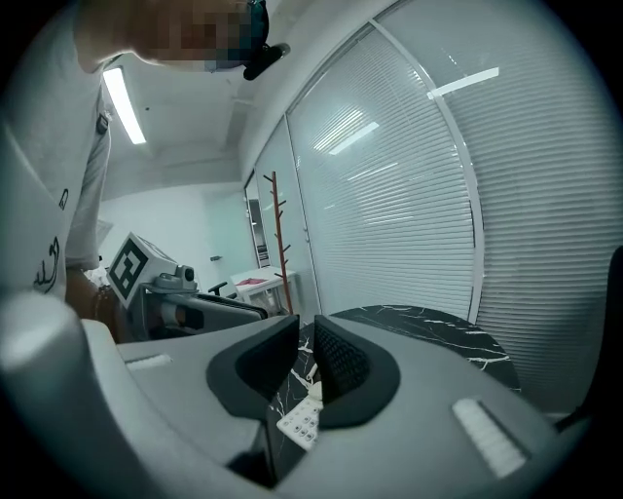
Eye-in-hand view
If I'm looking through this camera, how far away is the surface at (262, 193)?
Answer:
About 207.7 centimeters from the camera.
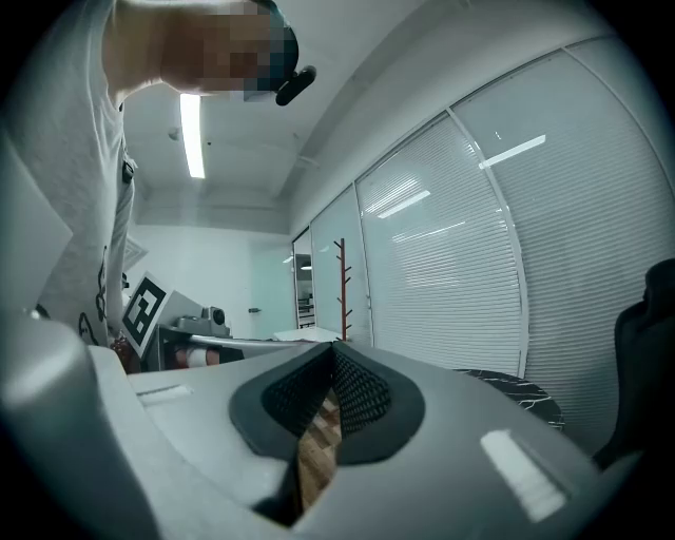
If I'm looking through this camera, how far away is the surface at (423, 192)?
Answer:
About 102.0 centimeters from the camera.
